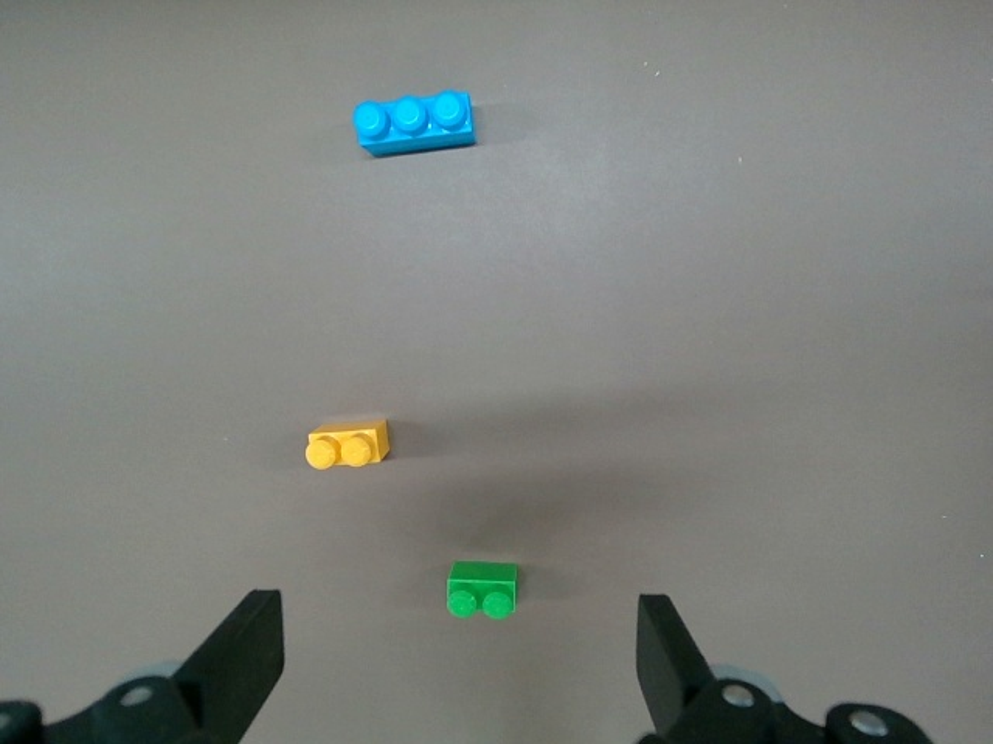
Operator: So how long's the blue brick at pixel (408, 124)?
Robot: 94 millimeters
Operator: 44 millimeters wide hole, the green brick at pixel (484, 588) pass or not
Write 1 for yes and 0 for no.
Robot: 0
